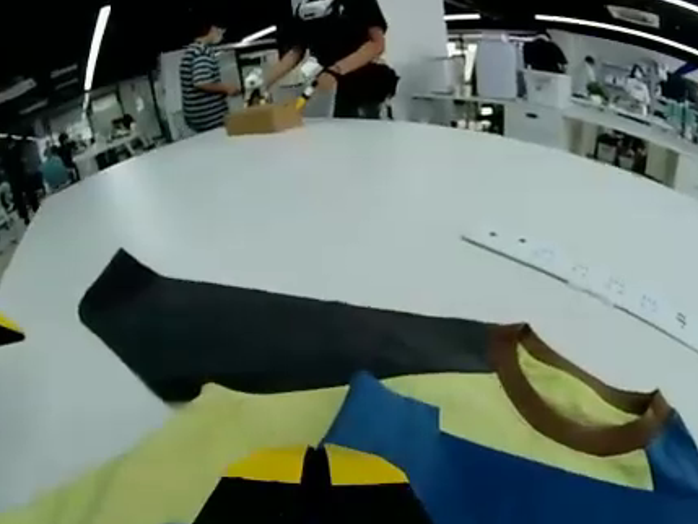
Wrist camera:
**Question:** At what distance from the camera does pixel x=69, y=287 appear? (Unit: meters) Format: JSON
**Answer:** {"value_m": 0.349}

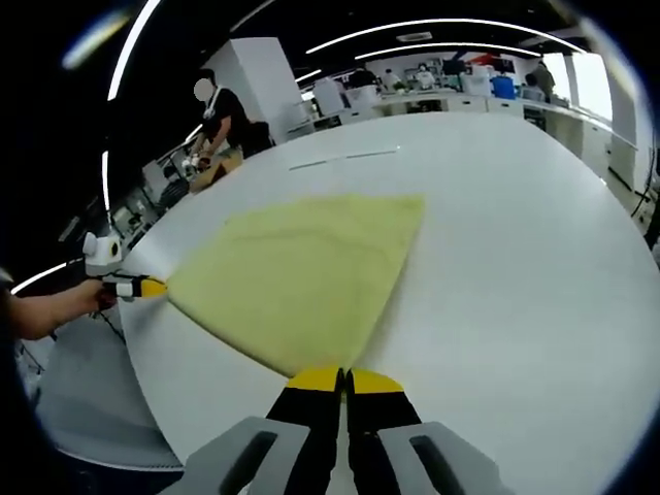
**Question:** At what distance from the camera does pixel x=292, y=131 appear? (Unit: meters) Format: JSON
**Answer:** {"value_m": 2.450}

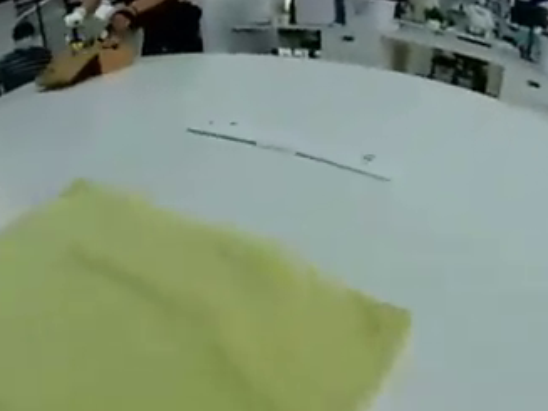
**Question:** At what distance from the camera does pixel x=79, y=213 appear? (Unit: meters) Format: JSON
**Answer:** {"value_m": 0.319}

